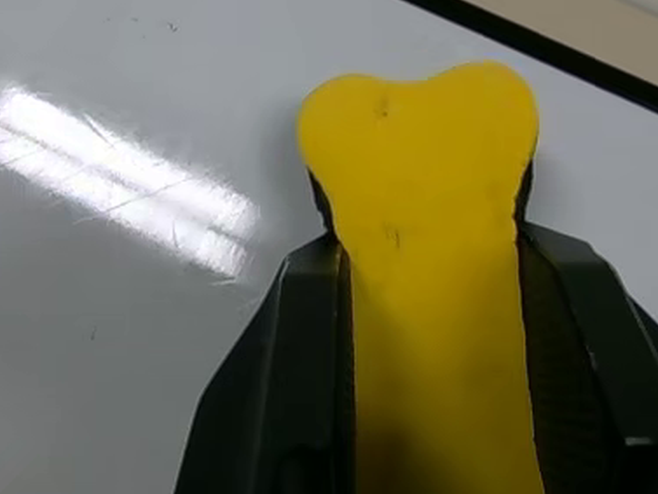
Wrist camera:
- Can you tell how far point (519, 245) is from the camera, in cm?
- About 9.6 centimetres.
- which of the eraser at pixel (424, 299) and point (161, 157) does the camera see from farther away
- The farther one is point (161, 157).
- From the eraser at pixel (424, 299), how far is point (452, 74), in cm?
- 3.6 centimetres or so.
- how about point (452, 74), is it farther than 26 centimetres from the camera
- no
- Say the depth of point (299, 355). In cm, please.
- It's roughly 7.1 centimetres from the lens.
